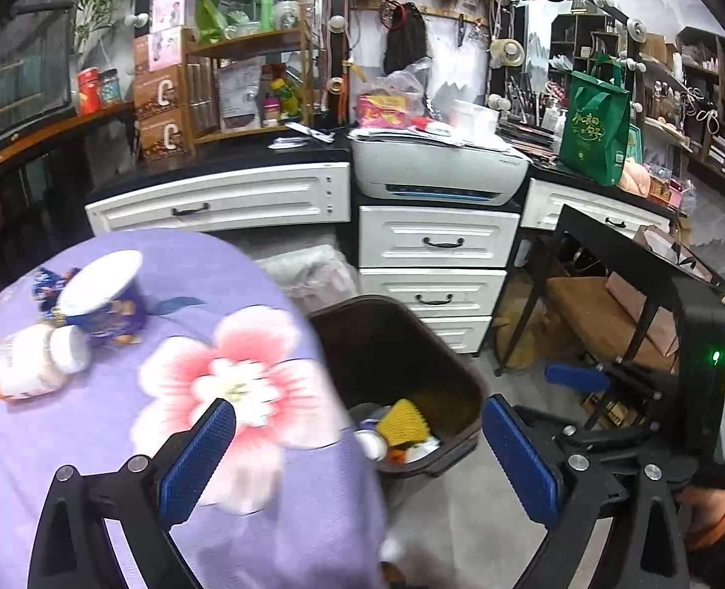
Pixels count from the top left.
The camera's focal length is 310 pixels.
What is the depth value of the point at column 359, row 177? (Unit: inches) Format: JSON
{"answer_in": 26.0}
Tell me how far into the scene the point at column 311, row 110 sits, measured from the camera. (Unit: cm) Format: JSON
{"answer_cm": 73.4}
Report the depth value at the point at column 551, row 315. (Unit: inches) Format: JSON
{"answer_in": 38.4}
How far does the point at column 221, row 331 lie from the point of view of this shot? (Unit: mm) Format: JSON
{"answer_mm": 233}
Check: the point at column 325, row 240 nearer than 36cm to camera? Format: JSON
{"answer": false}
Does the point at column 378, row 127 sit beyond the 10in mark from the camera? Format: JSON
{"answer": true}
